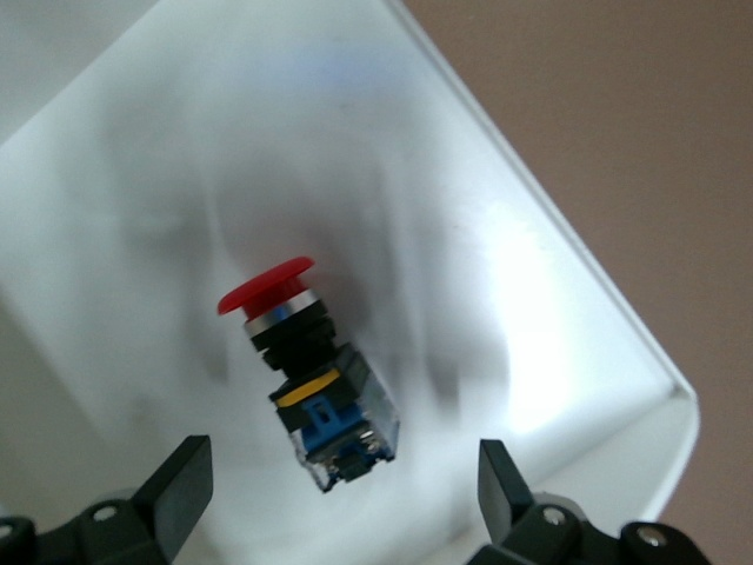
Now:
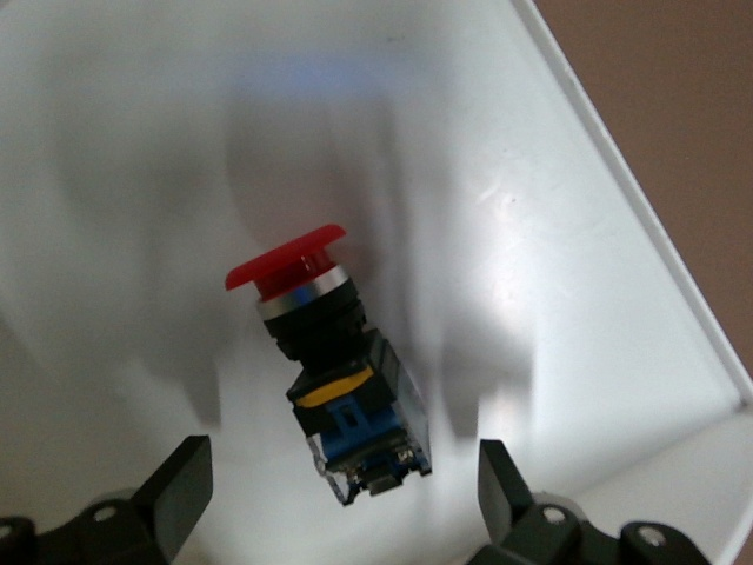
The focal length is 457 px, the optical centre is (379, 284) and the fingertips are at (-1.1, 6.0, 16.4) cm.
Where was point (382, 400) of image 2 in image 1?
[348, 397]
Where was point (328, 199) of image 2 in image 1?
[304, 237]
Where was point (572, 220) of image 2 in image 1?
[508, 238]
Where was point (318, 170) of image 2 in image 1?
[293, 213]
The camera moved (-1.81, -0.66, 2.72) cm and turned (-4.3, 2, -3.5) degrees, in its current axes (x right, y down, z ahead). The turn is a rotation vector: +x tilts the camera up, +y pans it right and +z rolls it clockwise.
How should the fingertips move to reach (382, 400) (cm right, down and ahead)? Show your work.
In image 1: (348, 397)
Lens distortion: small
With the camera's turn undone = (348, 397) rotated by (4.3, -2, 3.5) degrees = (327, 359)
Disparity in x = 327 − 382 = -55 px
Pixels from centre = 327 − 379 = -52 px
Depth = (focal length × move right − pixels from centre × move ahead) / disparity = (457 × (-1.81) − (-52) × 2.72) / (-55) = (-827.17 − (-141.44)) / (-55) = -685.73 / (-55) = 12.5 cm
Right of the camera = (x − centre x) × depth / focal length = (382 − 379) × 12.5 / 457 = 0.1 cm
Down from the camera = (y − centre y) × depth / focal length = (400 − 284) × 12.5 / 457 = 3.2 cm
From the fingertips = (right, down, depth) − fingertips = (0.1, 3.2, 12.5) − (-1.1, 6.0, 16.4) = (1.2, -2.8, -3.9) cm
Is that point where the fingertips would close? no
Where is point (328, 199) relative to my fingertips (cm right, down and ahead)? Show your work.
In image 1: (304, 237)
Lens distortion: small
With the camera's turn undone = (304, 237) rotated by (4.3, -2, 3.5) degrees = (291, 197)
Disparity in x = 291 − 328 = -37 px
Pixels from centre = 291 − 379 = -88 px
Depth = (focal length × move right − pixels from centre × move ahead) / disparity = (457 × (-1.81) − (-88) × 2.72) / (-37) = (-827.17 − (-239.36)) / (-37) = -587.81 / (-37) = 15.9 cm
Right of the camera = (x − centre x) × depth / focal length = (328 − 379) × 15.9 / 457 = -1.8 cm
Down from the camera = (y − centre y) × depth / focal length = (199 − 284) × 15.9 / 457 = -3.0 cm
From the fingertips = (right, down, depth) − fingertips = (-1.8, -3.0, 15.9) − (-1.1, 6.0, 16.4) = (-0.7, -9.0, -0.5) cm
Is that point where the fingertips would close? no
